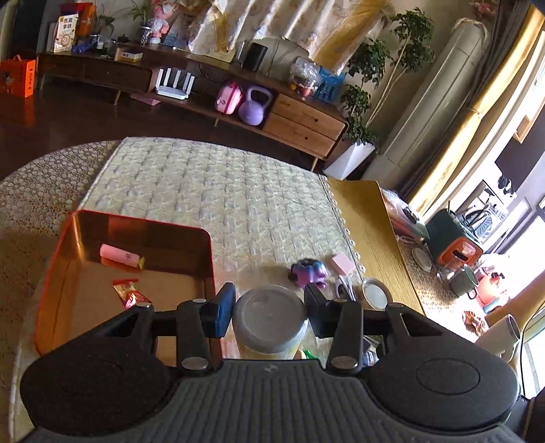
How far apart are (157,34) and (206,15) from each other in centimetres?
40.9

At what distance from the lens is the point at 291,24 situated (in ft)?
4.157

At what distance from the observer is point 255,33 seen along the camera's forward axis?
130.6 centimetres

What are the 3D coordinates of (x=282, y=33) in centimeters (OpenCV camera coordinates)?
(8.2, -128.0, 132.6)

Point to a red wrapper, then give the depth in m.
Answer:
(131,293), 0.246 m

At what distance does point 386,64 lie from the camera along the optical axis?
138.8cm

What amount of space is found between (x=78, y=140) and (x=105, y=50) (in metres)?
0.831

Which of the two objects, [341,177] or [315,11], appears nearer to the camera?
[315,11]

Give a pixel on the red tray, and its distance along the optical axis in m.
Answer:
(208, 266), 0.292 m

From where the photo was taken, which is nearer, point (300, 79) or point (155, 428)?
point (155, 428)

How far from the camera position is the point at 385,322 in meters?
0.086

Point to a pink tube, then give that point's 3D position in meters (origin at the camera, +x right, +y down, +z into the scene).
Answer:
(121, 256), at (-0.184, 0.035, 0.278)

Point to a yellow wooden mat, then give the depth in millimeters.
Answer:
[371, 239], 602 millimeters

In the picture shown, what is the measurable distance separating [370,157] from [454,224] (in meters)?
1.367

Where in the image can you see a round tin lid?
(375, 295)

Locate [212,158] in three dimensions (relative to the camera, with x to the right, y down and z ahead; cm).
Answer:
(-12.9, -15.5, 54.9)

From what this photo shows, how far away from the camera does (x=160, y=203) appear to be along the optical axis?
15.57 inches

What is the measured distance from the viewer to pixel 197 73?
62.61 inches

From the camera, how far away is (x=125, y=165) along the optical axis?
419 mm

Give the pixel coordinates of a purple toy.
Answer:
(308, 273)

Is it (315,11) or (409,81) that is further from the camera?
(409,81)

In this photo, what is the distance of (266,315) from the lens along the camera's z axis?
0.123 m

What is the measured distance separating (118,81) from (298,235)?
5.565 feet
